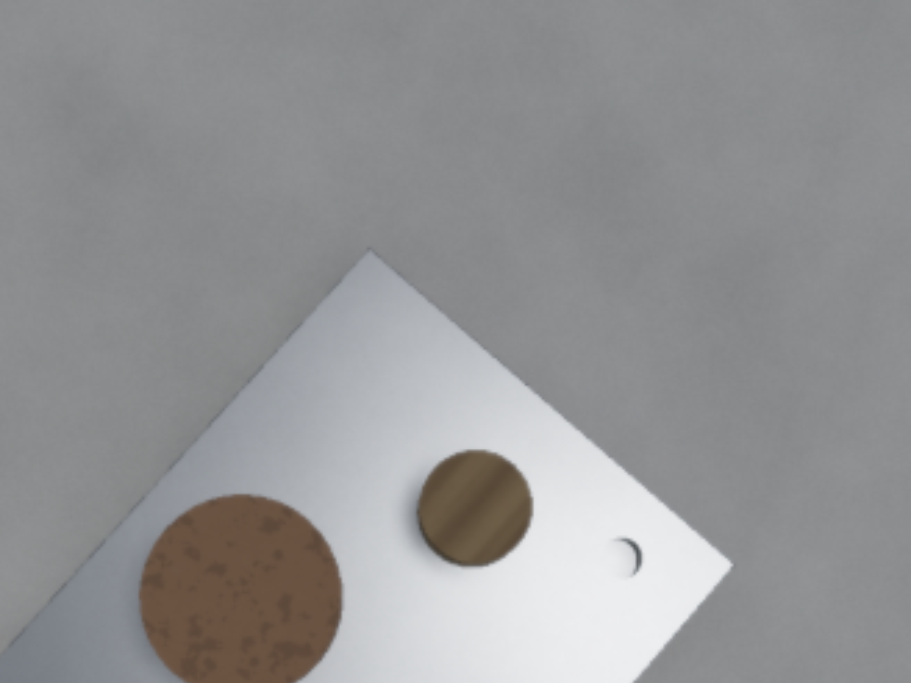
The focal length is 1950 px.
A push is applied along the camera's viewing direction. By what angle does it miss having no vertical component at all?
80 deg
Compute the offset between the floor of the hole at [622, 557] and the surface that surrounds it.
1 cm
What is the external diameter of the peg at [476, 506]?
2 cm
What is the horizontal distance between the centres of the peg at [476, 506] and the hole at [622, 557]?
3 cm
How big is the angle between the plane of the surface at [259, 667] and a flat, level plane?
0 deg
